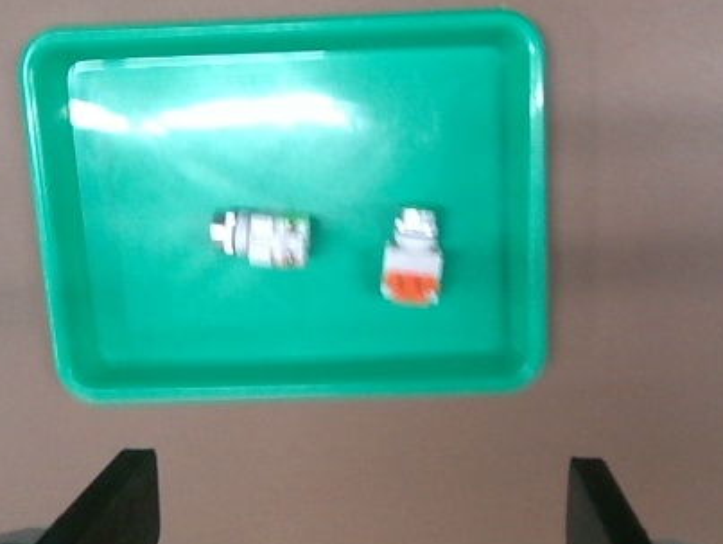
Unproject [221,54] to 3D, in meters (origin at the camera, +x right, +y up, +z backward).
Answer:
(-0.093, 0.144, -0.461)

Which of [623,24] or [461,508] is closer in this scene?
[623,24]

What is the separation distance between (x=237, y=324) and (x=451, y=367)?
15.4 centimetres

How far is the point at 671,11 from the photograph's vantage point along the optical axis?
43.6 cm

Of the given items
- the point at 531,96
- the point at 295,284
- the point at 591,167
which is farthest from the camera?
the point at 295,284

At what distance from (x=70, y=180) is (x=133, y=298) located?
9.2 cm

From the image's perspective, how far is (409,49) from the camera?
0.45m

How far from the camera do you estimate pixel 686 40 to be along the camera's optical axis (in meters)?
0.44

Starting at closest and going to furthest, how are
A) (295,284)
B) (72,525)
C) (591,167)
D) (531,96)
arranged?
(72,525) → (531,96) → (591,167) → (295,284)

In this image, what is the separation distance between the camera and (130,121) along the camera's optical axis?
0.48 meters

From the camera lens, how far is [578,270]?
18.86 inches

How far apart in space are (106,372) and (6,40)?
0.24m

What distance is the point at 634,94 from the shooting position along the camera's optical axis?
1.476 feet

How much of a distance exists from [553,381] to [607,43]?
0.24m

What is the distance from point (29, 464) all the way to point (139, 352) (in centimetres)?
12.2

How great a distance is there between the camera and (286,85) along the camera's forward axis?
464 millimetres

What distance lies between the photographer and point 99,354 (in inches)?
20.25

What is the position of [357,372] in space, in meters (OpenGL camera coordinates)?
(-0.002, -0.070, -0.492)

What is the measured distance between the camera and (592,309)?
485 mm

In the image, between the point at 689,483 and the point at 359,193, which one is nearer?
the point at 359,193

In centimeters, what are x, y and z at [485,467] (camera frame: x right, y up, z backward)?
(9.2, -14.4, -51.6)

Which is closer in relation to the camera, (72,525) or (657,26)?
(72,525)

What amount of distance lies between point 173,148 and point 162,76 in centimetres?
4.8
